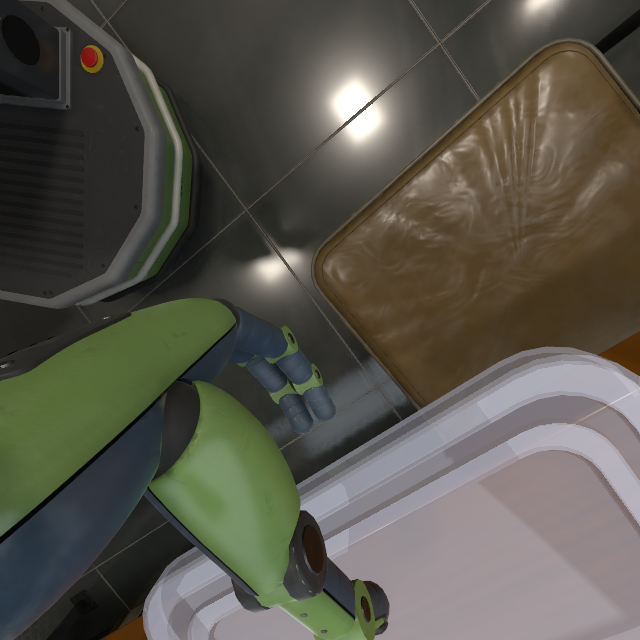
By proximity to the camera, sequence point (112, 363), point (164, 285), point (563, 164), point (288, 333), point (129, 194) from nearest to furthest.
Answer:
point (112, 363) → point (288, 333) → point (563, 164) → point (129, 194) → point (164, 285)

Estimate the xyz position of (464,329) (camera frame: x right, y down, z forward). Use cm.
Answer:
(18.8, 1.2, 43.7)

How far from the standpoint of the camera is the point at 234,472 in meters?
0.08

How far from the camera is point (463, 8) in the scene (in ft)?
2.51

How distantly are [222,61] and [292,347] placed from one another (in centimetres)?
98.3

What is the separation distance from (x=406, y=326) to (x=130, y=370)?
0.41 meters

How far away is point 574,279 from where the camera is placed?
412 millimetres

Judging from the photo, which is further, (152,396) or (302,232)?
(302,232)

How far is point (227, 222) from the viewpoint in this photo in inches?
36.30

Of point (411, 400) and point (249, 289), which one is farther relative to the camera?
point (249, 289)

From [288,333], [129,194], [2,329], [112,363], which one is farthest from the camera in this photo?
[2,329]

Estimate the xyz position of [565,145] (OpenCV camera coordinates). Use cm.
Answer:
(28.2, -20.0, 38.6)

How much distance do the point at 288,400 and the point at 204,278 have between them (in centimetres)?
83.0

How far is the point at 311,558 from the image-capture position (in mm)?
93

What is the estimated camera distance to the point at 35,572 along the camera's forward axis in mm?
45

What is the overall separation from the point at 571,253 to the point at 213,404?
18.74 inches

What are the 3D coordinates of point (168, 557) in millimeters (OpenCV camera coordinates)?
(-512, 802, 1137)

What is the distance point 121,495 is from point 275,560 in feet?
0.15

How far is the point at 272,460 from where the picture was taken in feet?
0.28

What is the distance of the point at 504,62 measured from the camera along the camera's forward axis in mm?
770

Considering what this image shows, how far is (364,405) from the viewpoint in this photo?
951 millimetres

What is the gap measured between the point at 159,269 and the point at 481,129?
2.525ft
